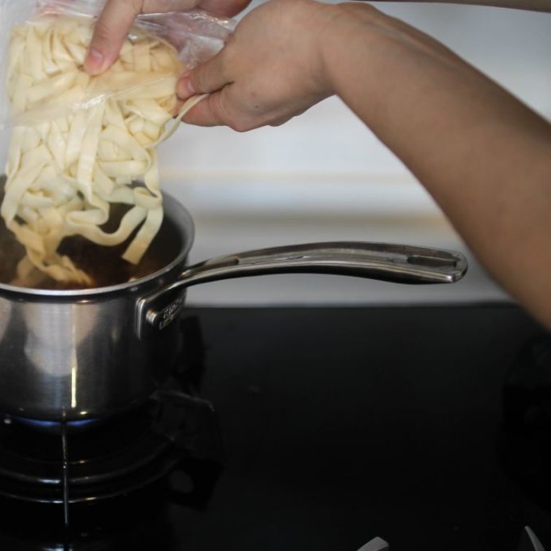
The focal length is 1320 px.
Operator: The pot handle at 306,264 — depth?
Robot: Relative to the camera, the pot handle at 306,264 sits at a depth of 0.790 metres.
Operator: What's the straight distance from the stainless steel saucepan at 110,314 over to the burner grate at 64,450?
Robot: The straight-line distance between the stainless steel saucepan at 110,314 and the burner grate at 64,450 is 0.096 metres.
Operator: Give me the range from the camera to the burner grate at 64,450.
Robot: The z-distance from the camera to the burner grate at 64,450 is 0.830 metres.
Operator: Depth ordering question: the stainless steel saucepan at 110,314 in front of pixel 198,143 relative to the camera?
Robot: Yes
